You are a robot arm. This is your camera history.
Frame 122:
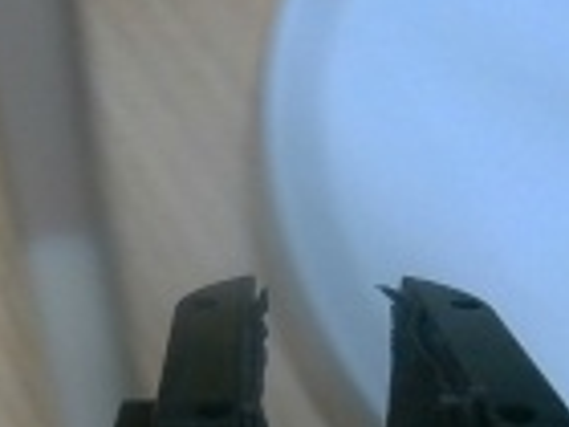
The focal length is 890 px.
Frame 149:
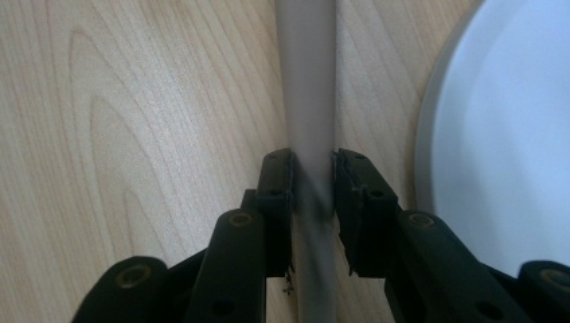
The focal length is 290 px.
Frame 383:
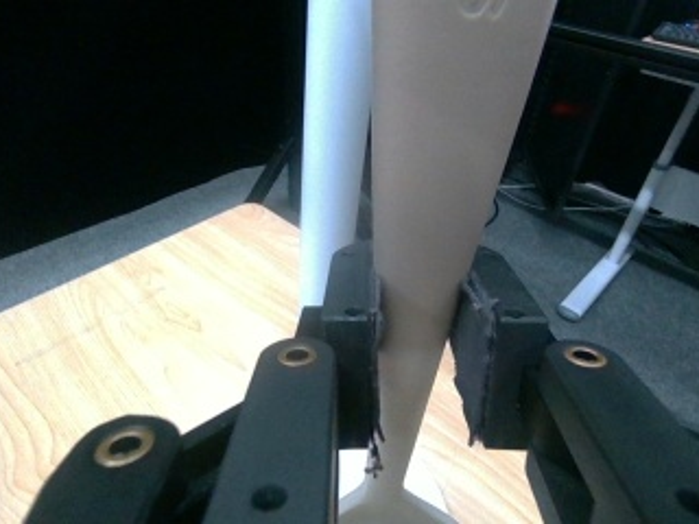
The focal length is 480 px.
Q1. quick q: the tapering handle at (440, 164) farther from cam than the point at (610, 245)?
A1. no

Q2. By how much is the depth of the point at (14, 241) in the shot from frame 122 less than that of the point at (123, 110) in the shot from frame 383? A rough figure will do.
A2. 1157 mm

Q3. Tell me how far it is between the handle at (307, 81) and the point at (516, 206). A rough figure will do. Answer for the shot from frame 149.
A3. around 99 mm

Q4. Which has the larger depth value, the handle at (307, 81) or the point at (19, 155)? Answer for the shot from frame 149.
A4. the point at (19, 155)

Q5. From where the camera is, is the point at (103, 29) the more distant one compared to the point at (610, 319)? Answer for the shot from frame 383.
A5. no

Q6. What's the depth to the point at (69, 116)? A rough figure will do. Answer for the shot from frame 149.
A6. around 119 mm

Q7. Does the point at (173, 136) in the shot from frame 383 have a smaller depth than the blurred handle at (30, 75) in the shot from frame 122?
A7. no

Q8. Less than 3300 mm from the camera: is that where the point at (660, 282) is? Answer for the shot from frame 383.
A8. yes

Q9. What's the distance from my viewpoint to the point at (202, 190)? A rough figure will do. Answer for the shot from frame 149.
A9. around 121 mm

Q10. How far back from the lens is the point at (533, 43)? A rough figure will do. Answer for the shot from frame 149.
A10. around 115 mm

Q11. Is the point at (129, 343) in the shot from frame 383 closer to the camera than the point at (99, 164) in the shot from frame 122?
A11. no

